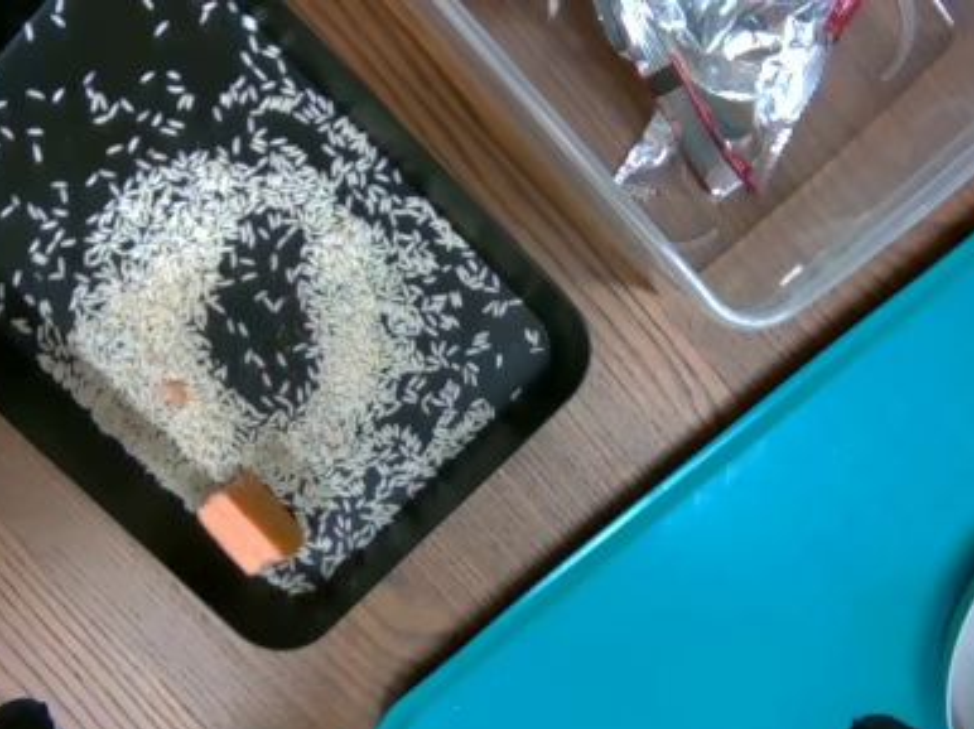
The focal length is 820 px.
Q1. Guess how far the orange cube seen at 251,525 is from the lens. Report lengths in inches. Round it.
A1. about 13 inches

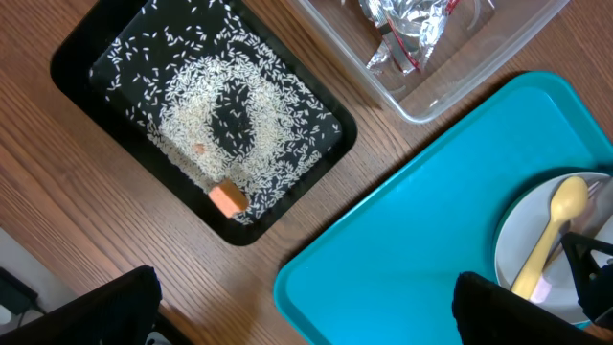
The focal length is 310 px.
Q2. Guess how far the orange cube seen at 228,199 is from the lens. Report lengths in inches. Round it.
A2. about 13 inches

